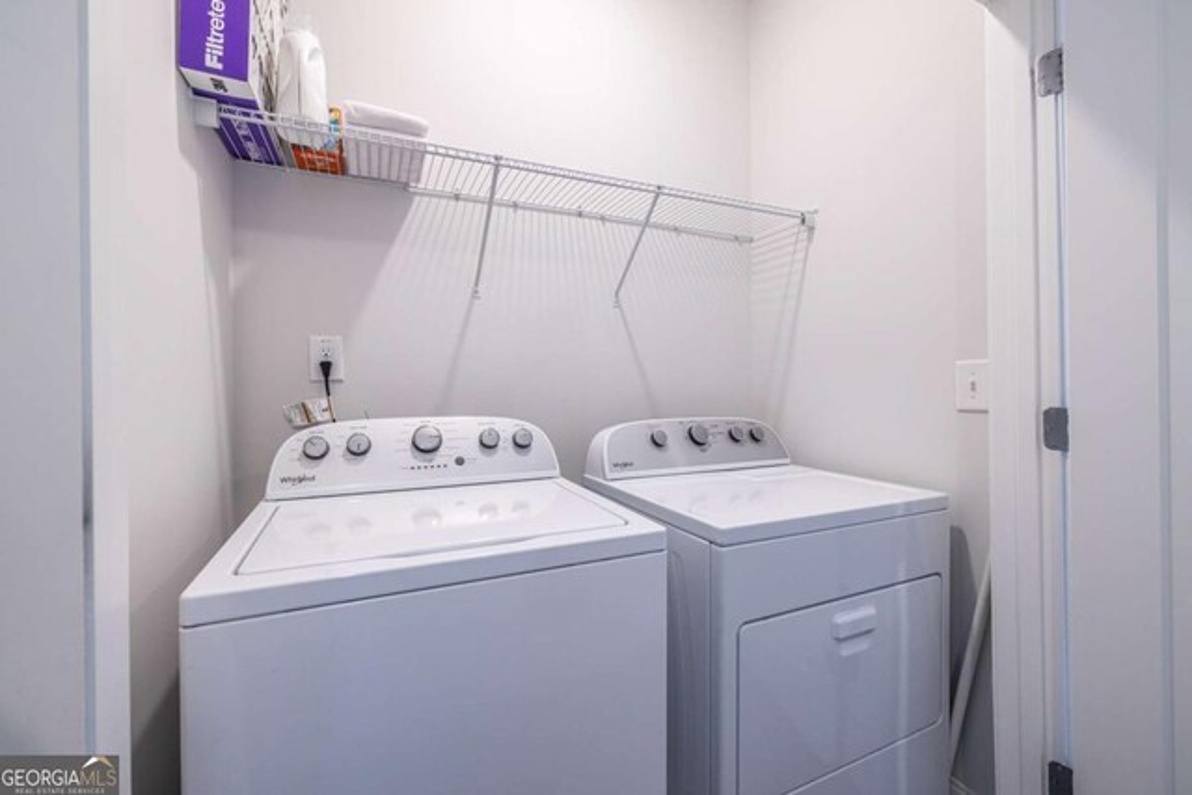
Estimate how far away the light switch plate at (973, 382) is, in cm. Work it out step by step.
Edge pixels: (971, 359), (971, 412)
Real size ~ 14.4 cm
Size in the image = 412 - 359 = 53 px
Focal length ~ 470 px
Distance = focal length * real size / size in the image = 470 * 14.4 / 53 = 127.7 cm
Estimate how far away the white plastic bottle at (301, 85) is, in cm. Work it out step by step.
Edge pixels: (302, 25), (301, 146)
Real size ~ 29.5 cm
Size in the image = sqrt((302 - 301)**2 + (146 - 25)**2) = 121 px
Distance = focal length * real size / size in the image = 470 * 29.5 / 121 = 114.6 cm
